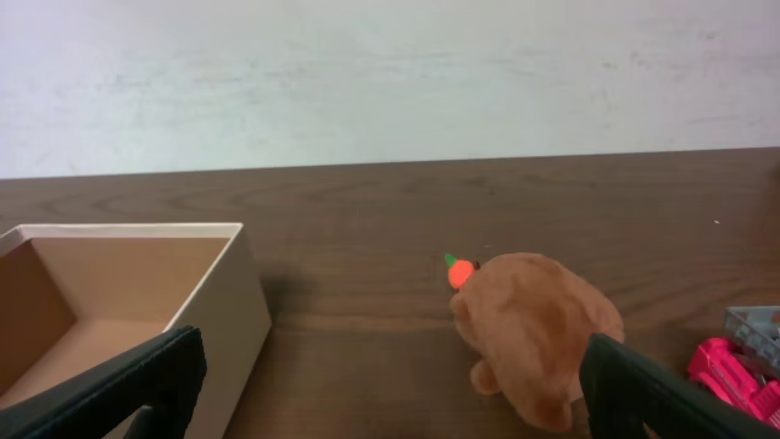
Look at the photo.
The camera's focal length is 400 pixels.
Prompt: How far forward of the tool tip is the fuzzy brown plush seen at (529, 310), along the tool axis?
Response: 4.6 inches.

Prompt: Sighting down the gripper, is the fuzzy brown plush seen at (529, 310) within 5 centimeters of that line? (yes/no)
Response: No.

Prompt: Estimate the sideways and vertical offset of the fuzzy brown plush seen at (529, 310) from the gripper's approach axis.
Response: Right 3.3 inches, down 3.0 inches.

